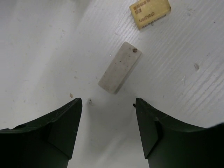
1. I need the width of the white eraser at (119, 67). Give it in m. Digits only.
0.024
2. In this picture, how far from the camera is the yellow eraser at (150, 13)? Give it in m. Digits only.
0.124
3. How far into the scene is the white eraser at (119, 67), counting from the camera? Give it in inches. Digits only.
6.0
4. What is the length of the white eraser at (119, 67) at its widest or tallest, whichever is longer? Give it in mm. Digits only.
58
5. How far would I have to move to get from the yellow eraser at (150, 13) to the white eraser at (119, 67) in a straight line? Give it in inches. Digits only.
2.4
